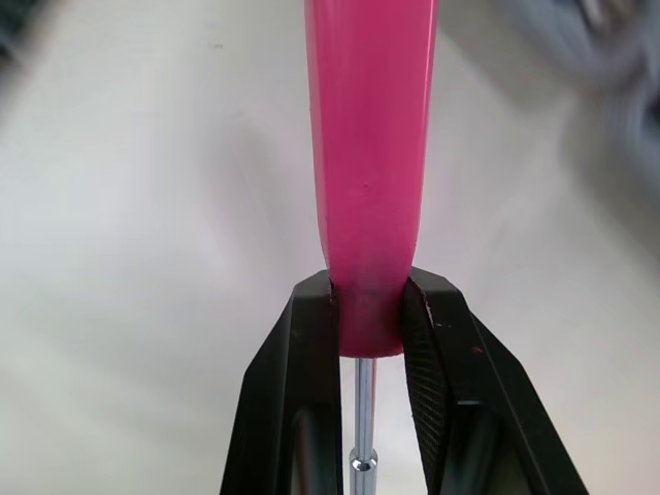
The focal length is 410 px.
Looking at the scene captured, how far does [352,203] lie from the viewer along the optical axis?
0.252 ft

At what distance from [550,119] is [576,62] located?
0.85 inches

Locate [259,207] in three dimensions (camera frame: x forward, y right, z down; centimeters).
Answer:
(14.5, -2.6, -1.5)

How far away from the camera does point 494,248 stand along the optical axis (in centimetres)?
16.0

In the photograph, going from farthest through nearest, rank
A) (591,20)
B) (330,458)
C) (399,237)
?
1. (591,20)
2. (399,237)
3. (330,458)

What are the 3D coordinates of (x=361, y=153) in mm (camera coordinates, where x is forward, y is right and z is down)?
(72, 5, -17)

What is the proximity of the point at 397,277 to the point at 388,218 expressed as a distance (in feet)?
0.044

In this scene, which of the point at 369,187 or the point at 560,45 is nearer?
the point at 369,187

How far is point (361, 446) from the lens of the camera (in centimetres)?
10.9

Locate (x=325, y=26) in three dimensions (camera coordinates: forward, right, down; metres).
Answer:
(0.066, -0.001, -0.037)

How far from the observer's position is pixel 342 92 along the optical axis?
0.226 feet

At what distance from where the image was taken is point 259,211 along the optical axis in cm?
14.6

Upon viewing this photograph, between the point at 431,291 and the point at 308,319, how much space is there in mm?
24

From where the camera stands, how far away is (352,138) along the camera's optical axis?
0.234 ft

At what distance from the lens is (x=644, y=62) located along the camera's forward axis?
12.5 cm

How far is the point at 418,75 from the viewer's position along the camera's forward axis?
0.225ft

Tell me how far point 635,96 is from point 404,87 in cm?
10.6

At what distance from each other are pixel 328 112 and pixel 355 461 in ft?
0.302

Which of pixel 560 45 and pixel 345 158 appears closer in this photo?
pixel 345 158

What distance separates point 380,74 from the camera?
0.220ft

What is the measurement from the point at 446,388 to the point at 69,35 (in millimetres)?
148

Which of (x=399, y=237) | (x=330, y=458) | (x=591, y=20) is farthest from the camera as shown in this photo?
(x=591, y=20)

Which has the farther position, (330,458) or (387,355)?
(387,355)
